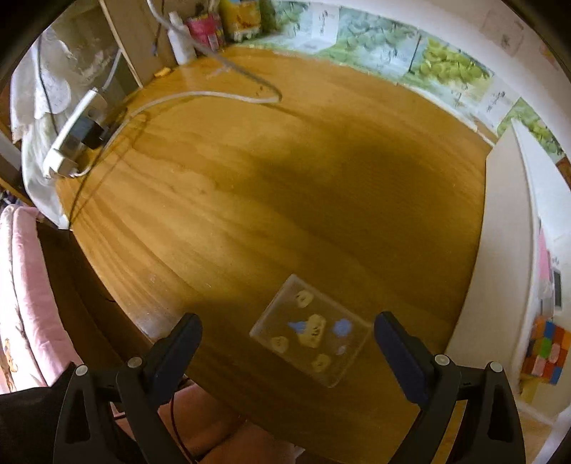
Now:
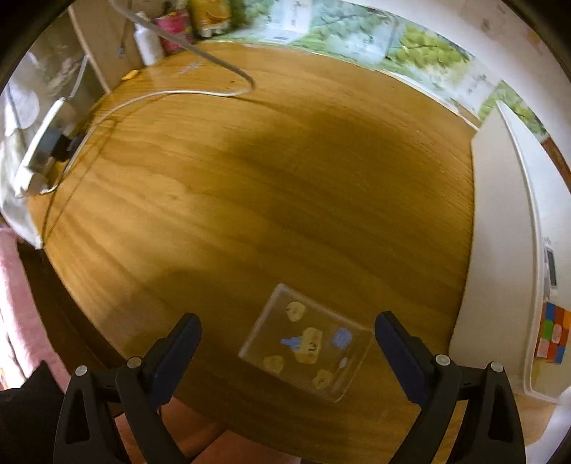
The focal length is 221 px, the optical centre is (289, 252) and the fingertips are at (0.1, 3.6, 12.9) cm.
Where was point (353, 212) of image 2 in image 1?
[364, 218]
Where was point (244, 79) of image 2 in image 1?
[272, 87]
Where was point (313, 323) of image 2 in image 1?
[319, 311]
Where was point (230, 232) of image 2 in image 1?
[251, 227]
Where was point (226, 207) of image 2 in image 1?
[249, 204]
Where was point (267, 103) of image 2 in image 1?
[292, 111]
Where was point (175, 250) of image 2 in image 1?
[201, 239]
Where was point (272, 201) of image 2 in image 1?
[291, 202]
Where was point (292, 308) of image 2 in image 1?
[301, 295]
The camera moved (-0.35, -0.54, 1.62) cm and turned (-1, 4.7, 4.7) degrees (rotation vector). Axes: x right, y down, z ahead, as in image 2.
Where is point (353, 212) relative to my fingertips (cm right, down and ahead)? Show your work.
In image 1: (364, 218)
Lens distortion: too large to triangulate
Depth ≈ 15.5 cm
Right of the camera ≈ 4.7 cm
Down from the camera ≈ -2.9 cm
Offset = (right, down, depth) - fingertips = (4.7, -2.9, 15.5) - (0.1, 3.6, 12.9) = (4.6, -6.5, 2.6) cm
Between the fingers? no
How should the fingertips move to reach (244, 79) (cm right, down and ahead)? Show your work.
In image 1: (272, 87)
Lens distortion: too large to triangulate
Depth ≈ 20.5 cm
Right of the camera ≈ -5.5 cm
Down from the camera ≈ -21.3 cm
Offset = (right, down, depth) - fingertips = (-5.5, -21.3, 20.5) - (0.1, 3.6, 12.9) = (-5.6, -24.9, 7.6) cm
Between the fingers? no
